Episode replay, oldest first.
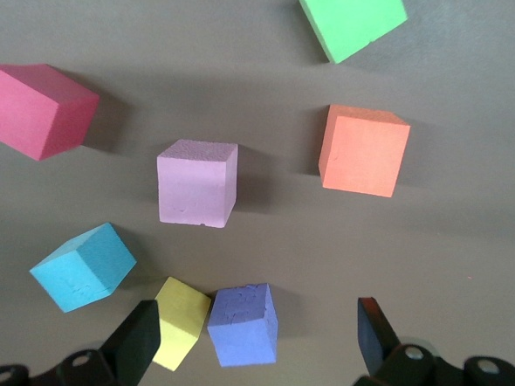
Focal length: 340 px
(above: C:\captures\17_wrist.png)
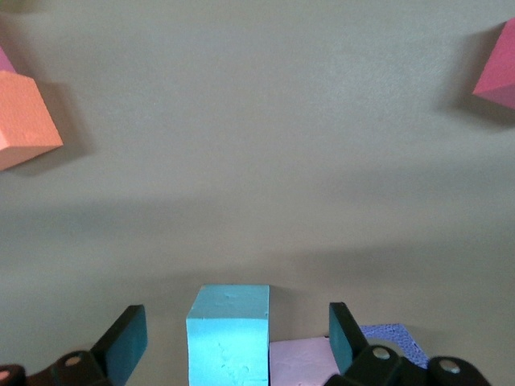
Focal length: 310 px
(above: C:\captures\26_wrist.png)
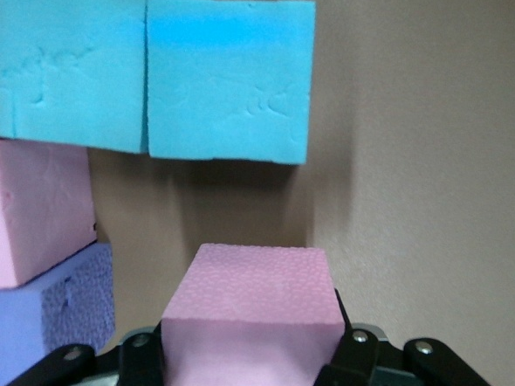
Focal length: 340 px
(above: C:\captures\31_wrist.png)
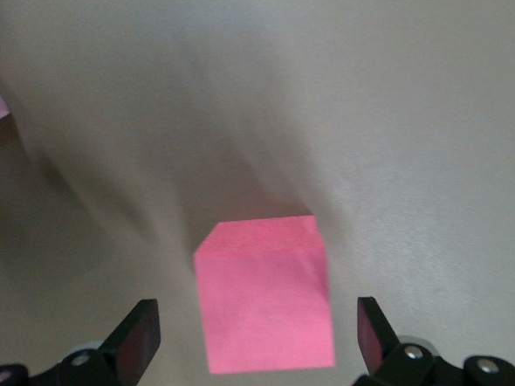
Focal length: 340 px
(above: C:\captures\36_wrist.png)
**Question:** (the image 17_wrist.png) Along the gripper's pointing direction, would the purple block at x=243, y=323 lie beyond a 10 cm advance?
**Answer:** yes

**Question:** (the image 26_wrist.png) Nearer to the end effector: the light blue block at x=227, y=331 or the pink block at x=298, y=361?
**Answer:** light blue block

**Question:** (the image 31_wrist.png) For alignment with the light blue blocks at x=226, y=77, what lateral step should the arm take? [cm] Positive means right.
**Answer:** -1.0

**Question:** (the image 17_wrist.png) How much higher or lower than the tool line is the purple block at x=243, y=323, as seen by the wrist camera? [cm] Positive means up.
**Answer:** -10.8

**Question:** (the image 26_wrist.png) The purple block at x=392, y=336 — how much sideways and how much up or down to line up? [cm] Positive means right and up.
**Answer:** (13.0, -7.9)

